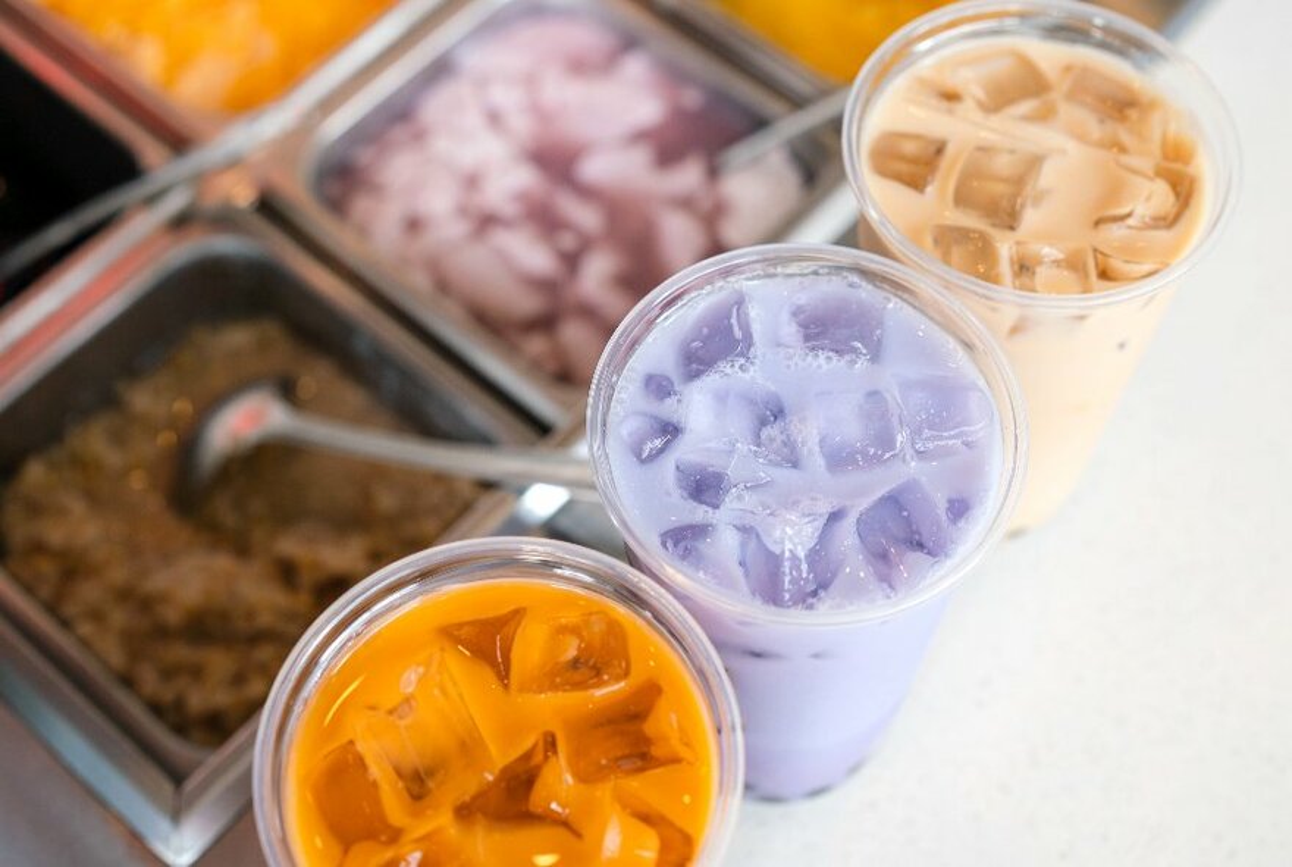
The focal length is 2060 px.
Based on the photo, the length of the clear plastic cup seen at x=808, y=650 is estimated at 12.2cm.
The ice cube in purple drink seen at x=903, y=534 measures 2.3cm across.
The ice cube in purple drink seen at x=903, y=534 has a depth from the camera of 44.3cm.
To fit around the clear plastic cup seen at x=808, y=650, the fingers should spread 8.4cm.
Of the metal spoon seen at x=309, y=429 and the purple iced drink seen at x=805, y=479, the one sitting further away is the metal spoon.
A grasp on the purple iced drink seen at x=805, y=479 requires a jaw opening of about 9.2cm.
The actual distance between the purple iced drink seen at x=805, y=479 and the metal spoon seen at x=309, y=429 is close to 21.8cm.
